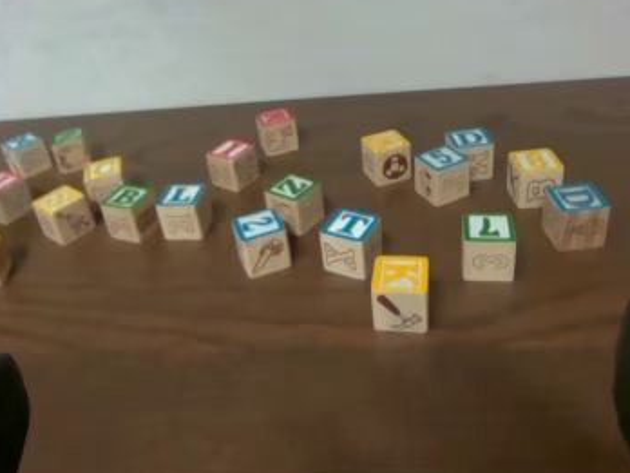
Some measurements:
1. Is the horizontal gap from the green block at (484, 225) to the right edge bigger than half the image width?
No.
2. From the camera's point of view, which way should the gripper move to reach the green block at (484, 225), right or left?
Right.
